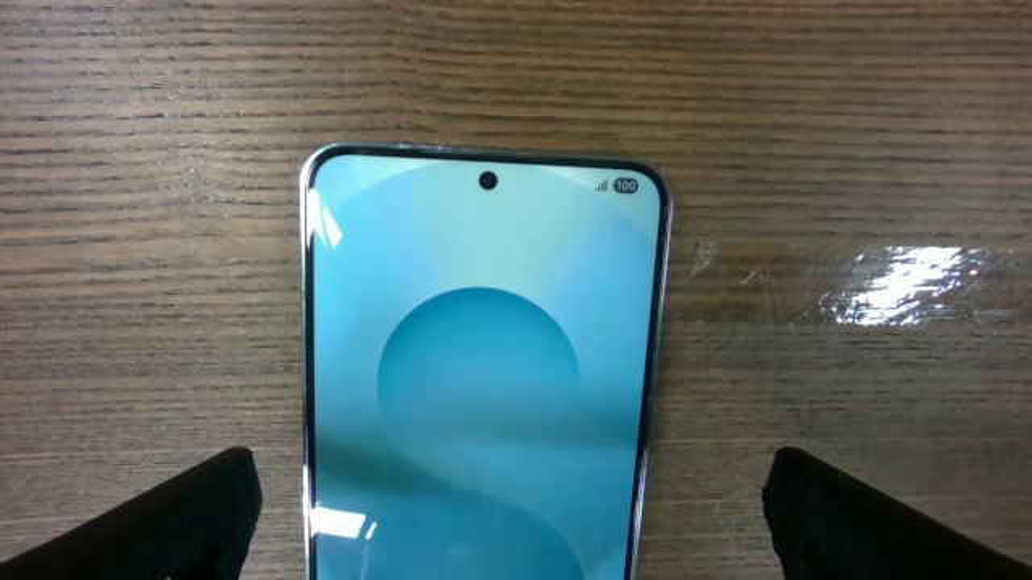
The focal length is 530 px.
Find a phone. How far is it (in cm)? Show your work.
Location: (482, 371)
Endpoints: (303, 361), (655, 361)
Size in the image = 655 - 303 = 352 px
True size ≈ 7.4 cm
Distance = focal length × true size / size in the image = 530 × 7.4 / 352 = 11.1 cm
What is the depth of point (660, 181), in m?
0.103
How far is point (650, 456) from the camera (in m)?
0.118
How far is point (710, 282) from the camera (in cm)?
11.2
